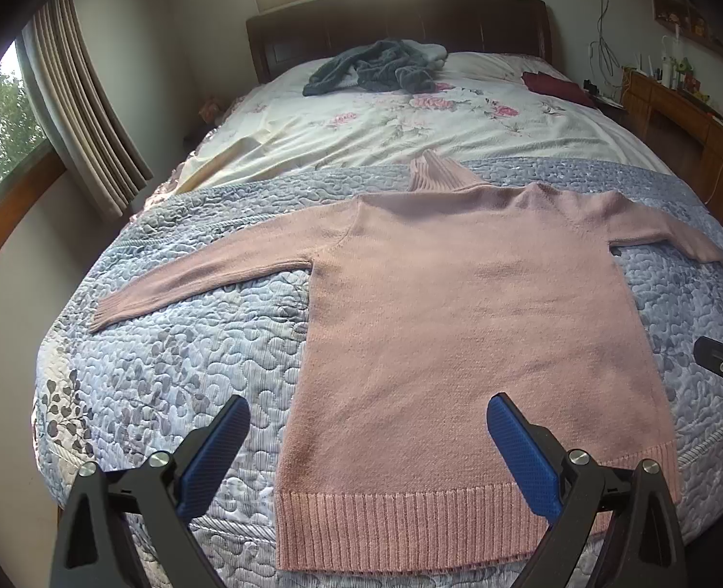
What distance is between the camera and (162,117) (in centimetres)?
119.2

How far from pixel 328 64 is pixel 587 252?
130.8 centimetres

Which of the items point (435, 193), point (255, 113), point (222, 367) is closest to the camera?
point (222, 367)

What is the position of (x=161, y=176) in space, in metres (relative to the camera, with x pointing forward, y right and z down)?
(1.240, -1.077, -0.646)

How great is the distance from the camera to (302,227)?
1.604ft

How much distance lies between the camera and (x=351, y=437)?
0.251m

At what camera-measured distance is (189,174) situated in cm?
73.8

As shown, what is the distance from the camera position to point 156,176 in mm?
1193

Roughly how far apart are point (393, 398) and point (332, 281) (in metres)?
0.178

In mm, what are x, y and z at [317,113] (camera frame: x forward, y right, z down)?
(894, -157, -636)

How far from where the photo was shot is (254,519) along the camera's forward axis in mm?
214

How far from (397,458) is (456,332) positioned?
15.2 cm

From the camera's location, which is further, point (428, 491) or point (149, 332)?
point (149, 332)

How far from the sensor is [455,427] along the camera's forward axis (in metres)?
0.245

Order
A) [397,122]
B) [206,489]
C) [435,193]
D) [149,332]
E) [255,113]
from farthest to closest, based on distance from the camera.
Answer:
[255,113] > [397,122] > [435,193] > [149,332] > [206,489]

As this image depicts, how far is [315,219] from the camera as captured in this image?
0.500 meters

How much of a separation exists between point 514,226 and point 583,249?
121 mm

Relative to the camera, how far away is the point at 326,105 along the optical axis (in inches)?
36.70

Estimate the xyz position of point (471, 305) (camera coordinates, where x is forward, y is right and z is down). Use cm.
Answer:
(33.9, 13.3, 1.3)

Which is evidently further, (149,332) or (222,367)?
(149,332)

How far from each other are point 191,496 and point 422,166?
2.077 ft

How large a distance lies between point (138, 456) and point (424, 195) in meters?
0.588

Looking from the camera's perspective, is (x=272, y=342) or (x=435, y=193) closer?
(x=272, y=342)
